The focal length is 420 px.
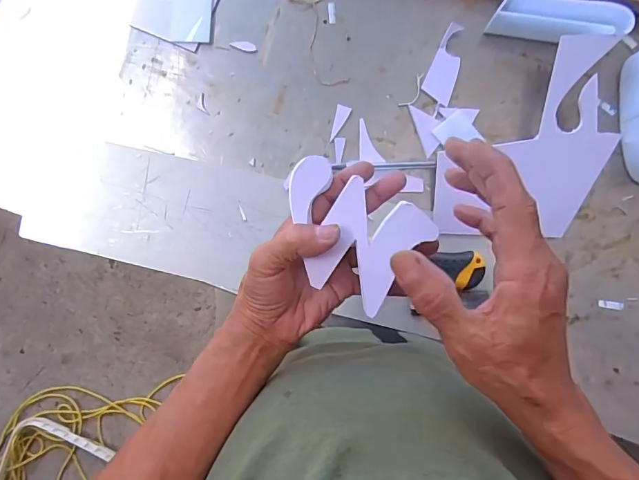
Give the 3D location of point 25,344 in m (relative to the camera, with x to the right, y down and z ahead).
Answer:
(-0.928, 0.329, 1.259)

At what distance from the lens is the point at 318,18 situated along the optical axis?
0.501 metres

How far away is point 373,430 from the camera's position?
0.268 m

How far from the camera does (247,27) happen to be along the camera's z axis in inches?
19.84

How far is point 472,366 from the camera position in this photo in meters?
0.243

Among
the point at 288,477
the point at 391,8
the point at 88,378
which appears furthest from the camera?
the point at 88,378

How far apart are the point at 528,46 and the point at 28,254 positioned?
1389 mm

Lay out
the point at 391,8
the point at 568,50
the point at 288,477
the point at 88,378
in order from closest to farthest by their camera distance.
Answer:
the point at 288,477 < the point at 568,50 < the point at 391,8 < the point at 88,378

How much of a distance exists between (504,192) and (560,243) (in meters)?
0.289

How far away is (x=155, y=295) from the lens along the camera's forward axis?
126.2cm

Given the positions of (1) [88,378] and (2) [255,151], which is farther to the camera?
(1) [88,378]

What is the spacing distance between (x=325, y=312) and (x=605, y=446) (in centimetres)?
19.3

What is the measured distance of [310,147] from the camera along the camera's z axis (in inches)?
19.53

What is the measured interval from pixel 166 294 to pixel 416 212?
1.121 meters

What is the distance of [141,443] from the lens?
0.309 m

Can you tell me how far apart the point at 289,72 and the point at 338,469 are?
1.376 ft

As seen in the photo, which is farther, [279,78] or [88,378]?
[88,378]

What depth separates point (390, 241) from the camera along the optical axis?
303mm

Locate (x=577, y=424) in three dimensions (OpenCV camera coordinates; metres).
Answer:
(0.148, 0.107, 0.257)

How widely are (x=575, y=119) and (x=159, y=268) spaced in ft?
1.594

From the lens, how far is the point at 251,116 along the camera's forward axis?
0.501m

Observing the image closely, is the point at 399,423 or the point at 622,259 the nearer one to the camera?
the point at 399,423

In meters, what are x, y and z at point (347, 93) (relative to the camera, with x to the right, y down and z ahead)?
(0.032, -0.171, 0.495)
